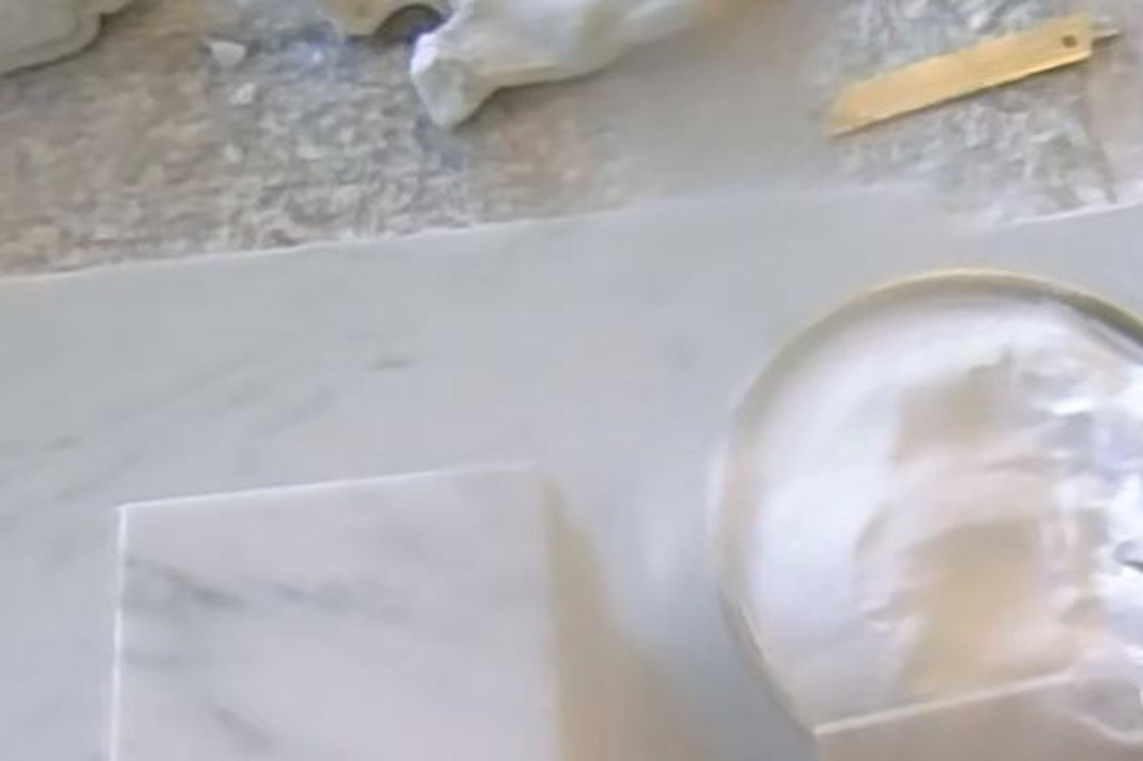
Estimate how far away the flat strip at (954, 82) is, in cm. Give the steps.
Edge pixels: (825, 117), (1118, 27)
Physical size ≈ 10.3 cm
Apparent size = √((1118 - 825)² + (117 - 27)²) = 307 px
Focal length ≈ 1460 px
Distance from the camera = focal length · physical size / apparent size = 1460 · 10.3 / 307 = 49.0 cm
